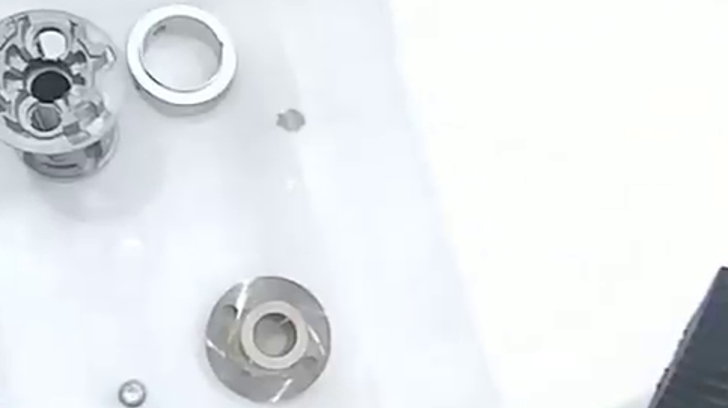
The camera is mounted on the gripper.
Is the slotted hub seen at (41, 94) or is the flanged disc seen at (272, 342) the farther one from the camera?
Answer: I'd go with the flanged disc.
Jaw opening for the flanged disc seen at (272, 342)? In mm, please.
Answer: 54 millimetres, roughly.
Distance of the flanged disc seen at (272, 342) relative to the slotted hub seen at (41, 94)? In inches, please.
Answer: ~5.4 inches
